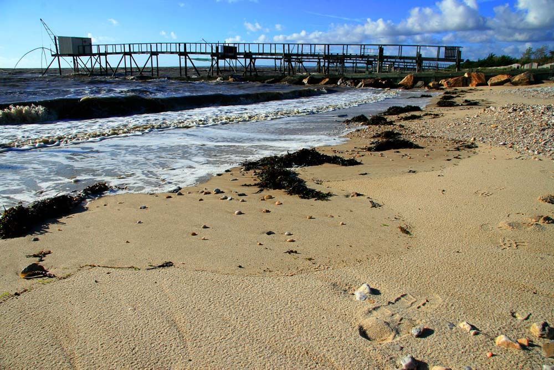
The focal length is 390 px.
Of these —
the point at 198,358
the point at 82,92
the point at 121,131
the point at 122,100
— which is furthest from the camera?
the point at 82,92

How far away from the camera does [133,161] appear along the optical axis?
232 inches

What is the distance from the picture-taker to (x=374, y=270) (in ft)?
8.06

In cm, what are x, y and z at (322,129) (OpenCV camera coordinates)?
(110, -133, 930)

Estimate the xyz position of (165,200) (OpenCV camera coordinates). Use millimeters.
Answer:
(-1148, 159, 3973)

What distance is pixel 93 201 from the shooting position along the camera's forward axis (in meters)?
3.98

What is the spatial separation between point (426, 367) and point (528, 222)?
2101 mm

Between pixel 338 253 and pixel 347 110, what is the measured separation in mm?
11959

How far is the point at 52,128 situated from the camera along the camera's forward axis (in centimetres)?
956

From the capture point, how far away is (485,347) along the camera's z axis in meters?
1.73

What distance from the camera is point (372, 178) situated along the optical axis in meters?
4.75

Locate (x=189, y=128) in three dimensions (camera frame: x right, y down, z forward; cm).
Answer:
(-219, -142, 971)

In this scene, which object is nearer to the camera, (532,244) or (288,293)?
(288,293)

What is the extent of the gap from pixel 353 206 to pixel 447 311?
1.81 m

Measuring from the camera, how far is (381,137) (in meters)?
7.59

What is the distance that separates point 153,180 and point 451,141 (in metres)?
5.25

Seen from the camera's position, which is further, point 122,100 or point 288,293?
point 122,100

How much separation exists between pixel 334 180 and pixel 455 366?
323cm

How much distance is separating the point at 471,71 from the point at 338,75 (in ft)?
34.0

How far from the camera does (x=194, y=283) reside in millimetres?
2330

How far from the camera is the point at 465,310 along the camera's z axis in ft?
6.57

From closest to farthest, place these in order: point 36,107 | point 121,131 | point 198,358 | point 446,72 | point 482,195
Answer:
point 198,358 < point 482,195 < point 121,131 < point 36,107 < point 446,72

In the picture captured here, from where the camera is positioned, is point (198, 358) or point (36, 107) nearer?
point (198, 358)
